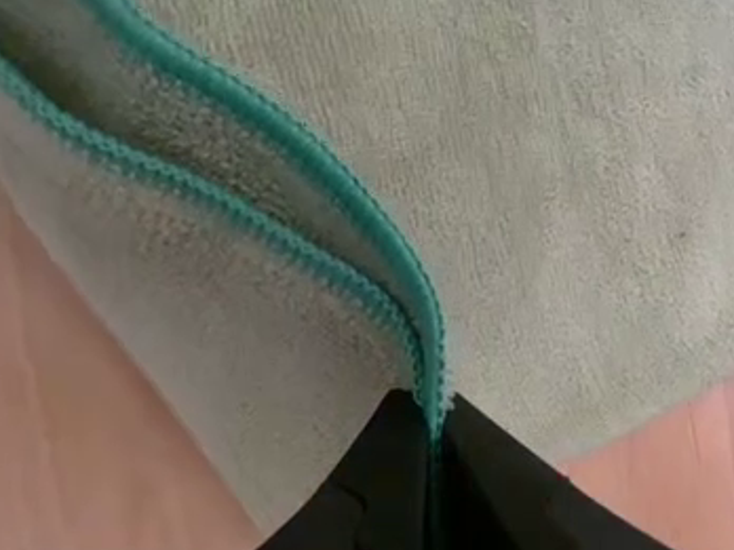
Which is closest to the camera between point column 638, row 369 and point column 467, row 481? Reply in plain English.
Should be point column 467, row 481.

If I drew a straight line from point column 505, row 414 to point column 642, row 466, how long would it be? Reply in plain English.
Somewhere around 6.5 cm.

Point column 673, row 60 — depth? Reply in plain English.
23.0 cm.

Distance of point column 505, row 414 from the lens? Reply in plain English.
That's 19.6 cm.

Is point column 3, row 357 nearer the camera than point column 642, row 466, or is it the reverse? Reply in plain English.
Point column 3, row 357.

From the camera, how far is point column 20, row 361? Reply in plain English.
Looks like 14.6 cm.

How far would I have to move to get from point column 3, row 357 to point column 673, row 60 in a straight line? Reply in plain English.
Somewhere around 21.8 cm.

